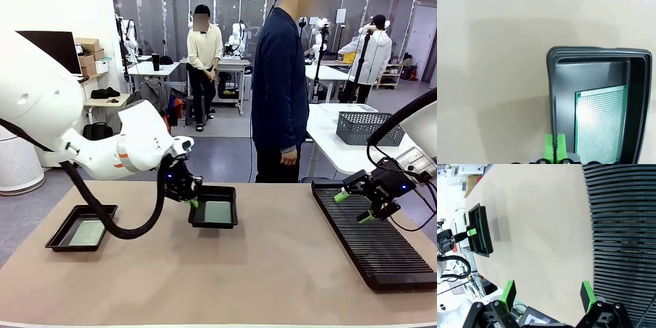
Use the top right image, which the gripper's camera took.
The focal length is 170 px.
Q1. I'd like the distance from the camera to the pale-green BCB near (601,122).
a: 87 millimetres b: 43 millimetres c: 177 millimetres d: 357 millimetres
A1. c: 177 millimetres

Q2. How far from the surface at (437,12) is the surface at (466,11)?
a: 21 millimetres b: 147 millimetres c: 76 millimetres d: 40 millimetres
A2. d: 40 millimetres

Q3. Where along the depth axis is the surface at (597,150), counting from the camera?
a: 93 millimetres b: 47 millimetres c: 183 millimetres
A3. c: 183 millimetres

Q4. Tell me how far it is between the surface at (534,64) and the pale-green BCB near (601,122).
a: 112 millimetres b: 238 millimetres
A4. a: 112 millimetres

